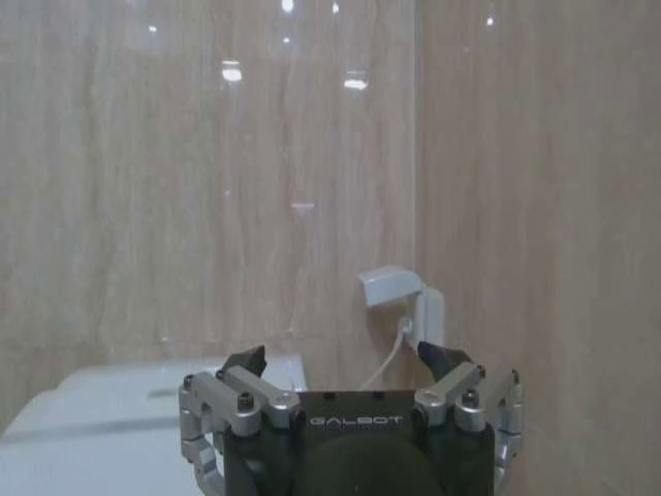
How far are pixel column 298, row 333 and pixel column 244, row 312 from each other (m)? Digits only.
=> 0.121
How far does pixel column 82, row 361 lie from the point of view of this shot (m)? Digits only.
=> 0.667
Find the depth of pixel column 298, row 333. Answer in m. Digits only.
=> 0.724
